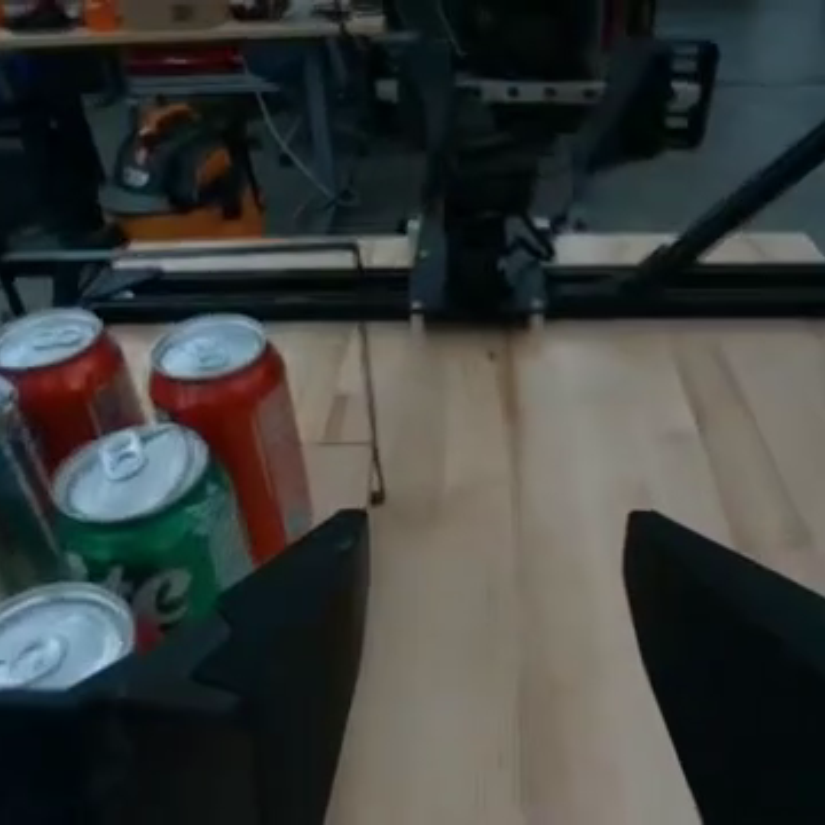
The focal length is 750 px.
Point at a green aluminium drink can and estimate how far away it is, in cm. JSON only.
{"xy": [152, 541], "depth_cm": 25.8}
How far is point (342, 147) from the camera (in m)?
3.246
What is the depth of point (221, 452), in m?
0.338
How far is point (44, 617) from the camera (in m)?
0.220
